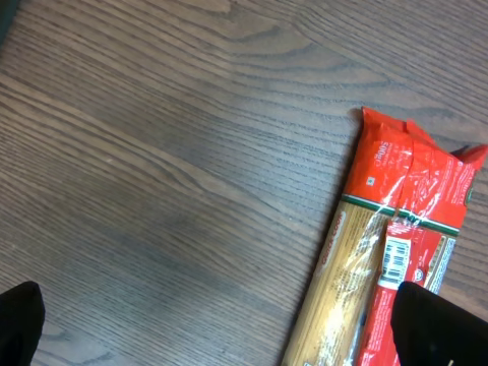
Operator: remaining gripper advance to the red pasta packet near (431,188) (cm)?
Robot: Roughly 12 centimeters.
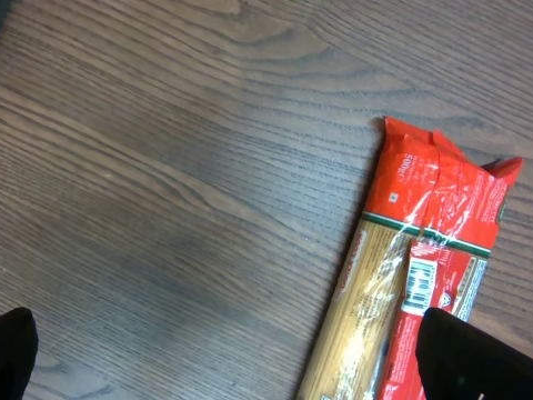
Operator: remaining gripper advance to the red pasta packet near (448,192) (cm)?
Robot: Roughly 13 centimeters.
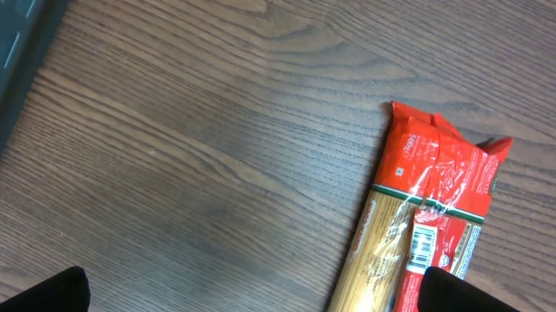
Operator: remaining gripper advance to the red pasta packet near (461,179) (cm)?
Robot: Roughly 12 centimeters.
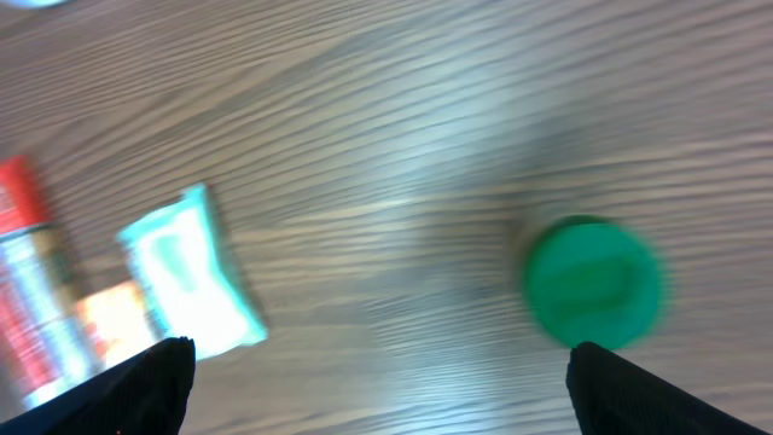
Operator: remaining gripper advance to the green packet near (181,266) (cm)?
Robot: Roughly 19 centimeters.
